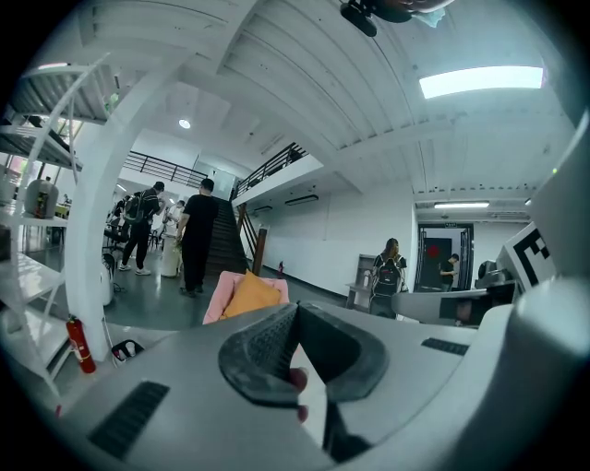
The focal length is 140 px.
the spot at pixel <268, 210> further than 4 m from cam
Answer:
Yes
From the camera, how far is the spot at pixel <320, 233>? Answer in a sentence.
Answer:
Measured from the camera, the spot at pixel <320, 233> is 3.66 m away.
The spot at pixel <322, 208> and the spot at pixel <268, 130>: which one is nearer to the camera? Answer in a sentence.
Answer:
Depth-wise, of the spot at pixel <322, 208> and the spot at pixel <268, 130>, the nearer is the spot at pixel <322, 208>.
